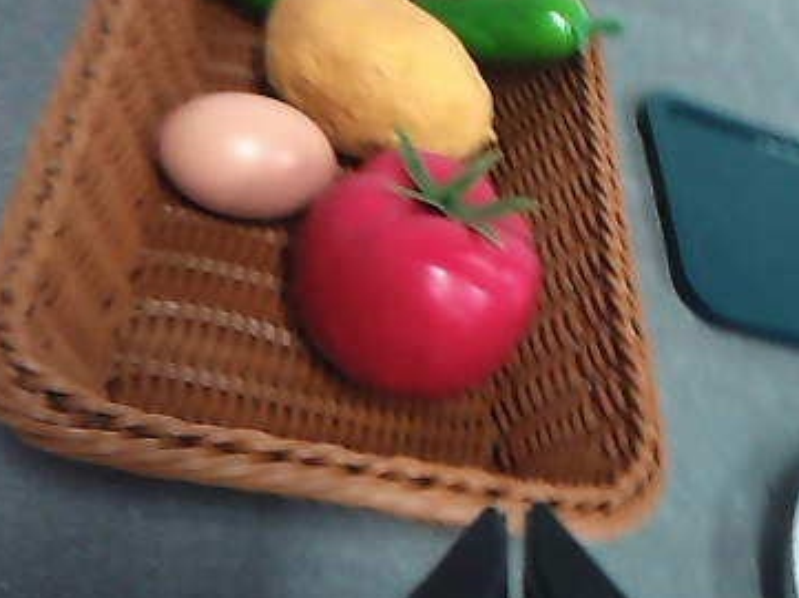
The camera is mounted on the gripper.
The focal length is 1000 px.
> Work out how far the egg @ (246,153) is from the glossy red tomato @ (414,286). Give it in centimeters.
Somewhere around 9 cm.
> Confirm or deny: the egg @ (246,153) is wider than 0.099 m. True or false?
False
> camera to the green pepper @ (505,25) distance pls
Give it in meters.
Roughly 0.42 m from the viewpoint.
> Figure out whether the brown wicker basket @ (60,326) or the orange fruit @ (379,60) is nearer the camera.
The nearer one is the brown wicker basket.
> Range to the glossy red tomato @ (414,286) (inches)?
Depth: 12 in.
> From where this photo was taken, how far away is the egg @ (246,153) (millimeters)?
Somewhere near 337 mm.
